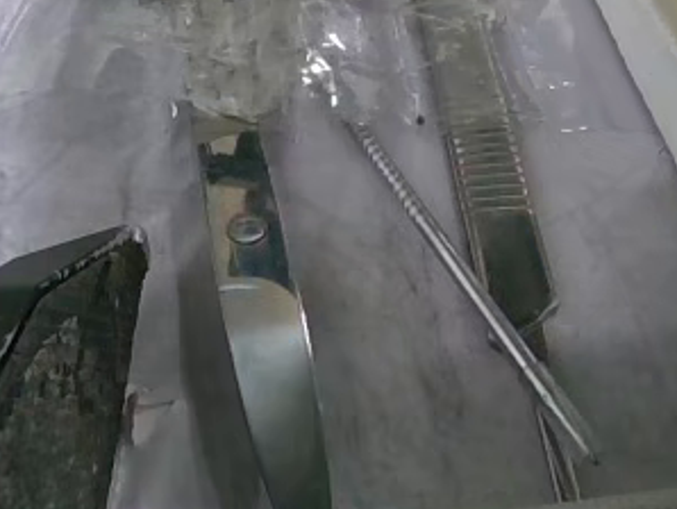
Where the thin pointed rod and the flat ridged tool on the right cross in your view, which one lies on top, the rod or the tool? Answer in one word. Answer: Rod
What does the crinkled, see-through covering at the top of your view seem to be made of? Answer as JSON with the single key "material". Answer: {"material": "plastic"}
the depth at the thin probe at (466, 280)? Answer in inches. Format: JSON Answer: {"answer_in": 4.1}
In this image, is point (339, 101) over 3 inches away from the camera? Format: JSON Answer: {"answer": true}
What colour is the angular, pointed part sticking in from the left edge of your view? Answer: Black or dark grey
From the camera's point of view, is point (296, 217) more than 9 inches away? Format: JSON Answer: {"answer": false}
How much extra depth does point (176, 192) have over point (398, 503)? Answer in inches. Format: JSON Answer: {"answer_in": 1.0}
